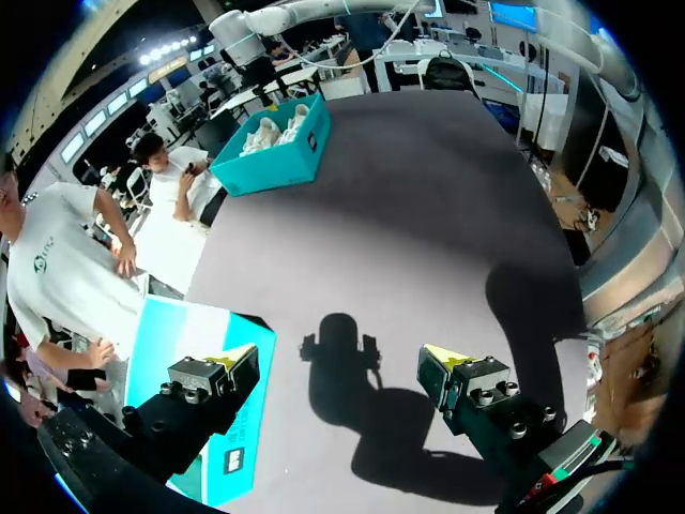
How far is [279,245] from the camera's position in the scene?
514 mm

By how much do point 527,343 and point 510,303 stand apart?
0.270 ft

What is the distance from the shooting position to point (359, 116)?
2.434ft

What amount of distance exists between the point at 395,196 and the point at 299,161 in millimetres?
258

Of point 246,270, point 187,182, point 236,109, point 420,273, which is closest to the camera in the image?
point 420,273

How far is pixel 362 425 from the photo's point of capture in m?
0.294

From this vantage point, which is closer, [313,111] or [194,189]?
[313,111]

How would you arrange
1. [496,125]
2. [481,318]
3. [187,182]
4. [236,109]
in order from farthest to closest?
[236,109], [187,182], [496,125], [481,318]

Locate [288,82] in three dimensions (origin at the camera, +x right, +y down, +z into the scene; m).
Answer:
(-0.487, -1.689, 1.599)

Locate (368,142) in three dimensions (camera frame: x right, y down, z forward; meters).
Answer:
(0.088, -0.369, 0.628)

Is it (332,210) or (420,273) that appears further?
(332,210)

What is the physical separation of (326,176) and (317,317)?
1.273 feet

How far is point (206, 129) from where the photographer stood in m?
1.493

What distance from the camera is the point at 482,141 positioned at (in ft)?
1.721

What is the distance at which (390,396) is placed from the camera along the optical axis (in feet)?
1.011

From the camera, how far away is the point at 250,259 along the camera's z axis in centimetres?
51.7

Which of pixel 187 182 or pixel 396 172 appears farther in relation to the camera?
pixel 187 182

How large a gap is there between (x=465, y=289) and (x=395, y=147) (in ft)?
1.490

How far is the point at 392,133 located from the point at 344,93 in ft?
7.003

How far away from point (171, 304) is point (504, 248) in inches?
27.26

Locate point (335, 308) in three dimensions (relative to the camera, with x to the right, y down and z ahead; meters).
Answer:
(-0.008, 0.085, 0.406)

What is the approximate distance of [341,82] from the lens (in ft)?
6.441

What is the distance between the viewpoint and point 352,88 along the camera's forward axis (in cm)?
202.1
